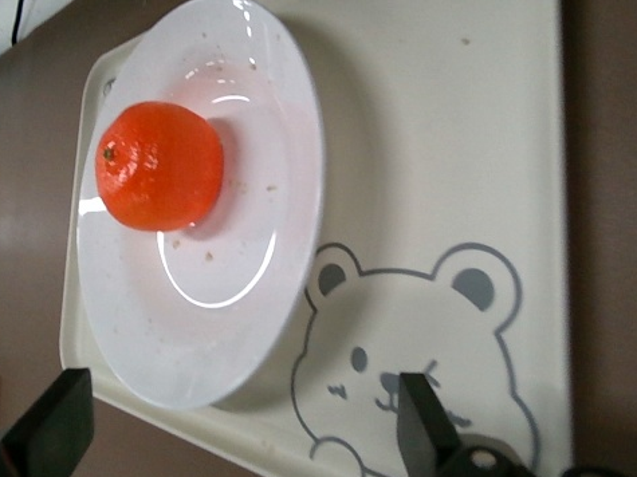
how wide the orange at pixel <160, 153> is? Roughly is fine. Reply in plain English. Answer: It measures about 0.07 metres.
Report the depth value at the orange at pixel <160, 153>. Roughly is fine. Reply in plain English. Answer: 0.27 metres, roughly.
